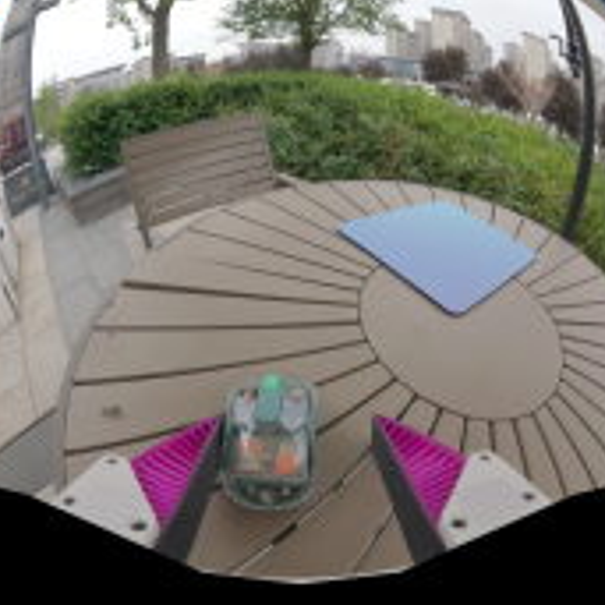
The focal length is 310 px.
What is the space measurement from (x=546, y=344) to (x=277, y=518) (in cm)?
30.3

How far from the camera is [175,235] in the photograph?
1.367ft

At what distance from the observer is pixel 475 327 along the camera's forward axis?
0.274m

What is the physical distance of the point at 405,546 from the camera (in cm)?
13.1

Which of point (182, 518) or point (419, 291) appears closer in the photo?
point (182, 518)

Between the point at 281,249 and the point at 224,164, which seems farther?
the point at 224,164

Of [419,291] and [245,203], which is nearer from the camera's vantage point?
[419,291]

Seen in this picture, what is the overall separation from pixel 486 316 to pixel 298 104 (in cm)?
278.2

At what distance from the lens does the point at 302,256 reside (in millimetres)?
367

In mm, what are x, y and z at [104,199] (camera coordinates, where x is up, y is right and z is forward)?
(954, -1838, 2323)

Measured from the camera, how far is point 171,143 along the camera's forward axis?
79.1 cm

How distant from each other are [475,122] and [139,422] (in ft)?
9.314

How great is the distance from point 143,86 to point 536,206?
343.2 cm

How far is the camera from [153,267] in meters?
0.353

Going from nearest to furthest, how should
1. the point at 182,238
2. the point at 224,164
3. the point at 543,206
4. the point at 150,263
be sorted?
the point at 150,263
the point at 182,238
the point at 224,164
the point at 543,206

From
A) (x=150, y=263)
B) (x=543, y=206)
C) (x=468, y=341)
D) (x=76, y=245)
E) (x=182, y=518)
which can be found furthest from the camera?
(x=76, y=245)

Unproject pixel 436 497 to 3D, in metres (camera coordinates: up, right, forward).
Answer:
(-0.063, 0.044, 0.079)

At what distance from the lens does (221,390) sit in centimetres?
22.4

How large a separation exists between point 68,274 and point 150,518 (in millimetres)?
2296

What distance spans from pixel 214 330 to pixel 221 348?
0.024 meters

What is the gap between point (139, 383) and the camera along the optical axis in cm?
22.5

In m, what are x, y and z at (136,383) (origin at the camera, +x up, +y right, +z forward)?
(-0.068, -0.138, 0.224)

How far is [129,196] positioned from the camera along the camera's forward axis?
97.99 inches
